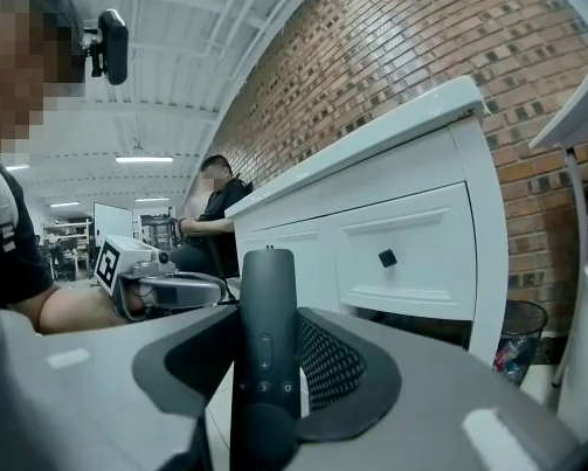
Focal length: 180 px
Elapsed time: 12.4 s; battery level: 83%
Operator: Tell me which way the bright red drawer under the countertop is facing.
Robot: The drawer under the countertop is white, not bright red, and its front faces the camera.
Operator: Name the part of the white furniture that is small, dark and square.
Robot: A drawer knob.
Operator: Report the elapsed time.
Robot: The elapsed time is 12.4 s.
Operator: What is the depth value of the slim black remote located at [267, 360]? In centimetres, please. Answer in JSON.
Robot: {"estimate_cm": 9.0}
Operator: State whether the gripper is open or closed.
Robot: Closed around an object.
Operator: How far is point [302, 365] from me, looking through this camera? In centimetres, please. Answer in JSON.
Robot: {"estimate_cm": 9.3}
